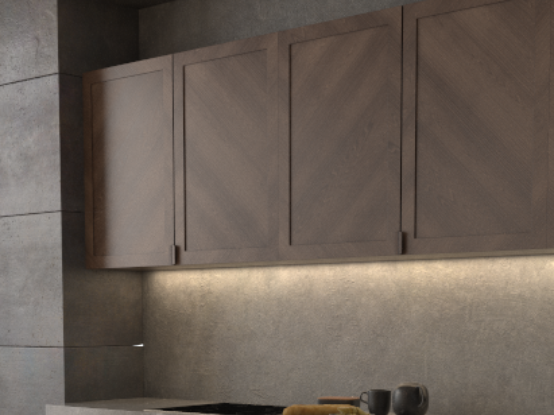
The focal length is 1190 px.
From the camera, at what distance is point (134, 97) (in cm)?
525

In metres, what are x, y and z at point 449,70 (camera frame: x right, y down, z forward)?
(0.59, -0.45, 4.24)

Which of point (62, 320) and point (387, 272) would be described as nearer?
point (387, 272)

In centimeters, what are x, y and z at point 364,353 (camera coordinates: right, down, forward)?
(36, 59, 480)

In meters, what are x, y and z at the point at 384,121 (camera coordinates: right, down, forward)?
(0.38, -0.30, 4.40)

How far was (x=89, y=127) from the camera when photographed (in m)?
5.42

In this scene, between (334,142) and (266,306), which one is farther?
(266,306)

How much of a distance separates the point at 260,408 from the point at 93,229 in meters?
1.17

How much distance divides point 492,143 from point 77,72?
2.12 meters

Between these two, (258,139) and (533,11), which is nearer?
(533,11)

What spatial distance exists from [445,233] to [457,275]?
0.40 meters

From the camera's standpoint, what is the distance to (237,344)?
524 centimetres

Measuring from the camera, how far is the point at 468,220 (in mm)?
4148

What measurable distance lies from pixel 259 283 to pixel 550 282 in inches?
53.9

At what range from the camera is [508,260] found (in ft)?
14.5

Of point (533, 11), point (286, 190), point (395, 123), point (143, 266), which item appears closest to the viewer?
point (533, 11)

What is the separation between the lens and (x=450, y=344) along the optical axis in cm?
455

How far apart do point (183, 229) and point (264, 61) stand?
761 millimetres

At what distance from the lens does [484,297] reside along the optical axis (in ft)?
14.7

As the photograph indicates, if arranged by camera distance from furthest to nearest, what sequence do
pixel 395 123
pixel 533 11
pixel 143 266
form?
pixel 143 266, pixel 395 123, pixel 533 11

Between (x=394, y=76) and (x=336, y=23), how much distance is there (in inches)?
13.3

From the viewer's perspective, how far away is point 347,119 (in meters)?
4.51

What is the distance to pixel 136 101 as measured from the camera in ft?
17.2
